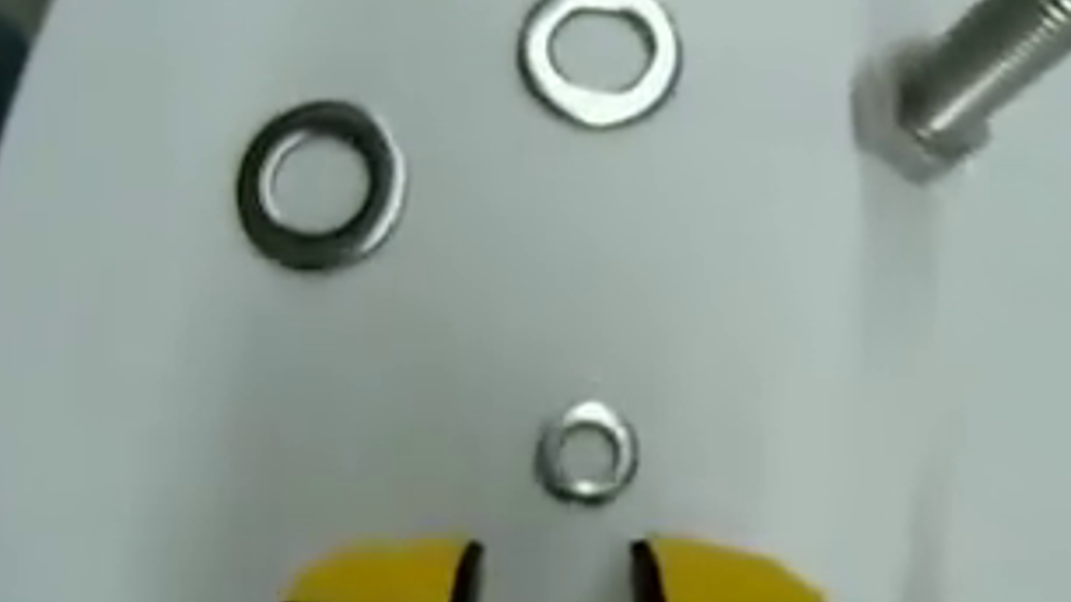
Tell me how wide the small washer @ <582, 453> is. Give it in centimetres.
2.0 centimeters
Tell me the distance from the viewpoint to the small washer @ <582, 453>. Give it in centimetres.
13.4 centimeters
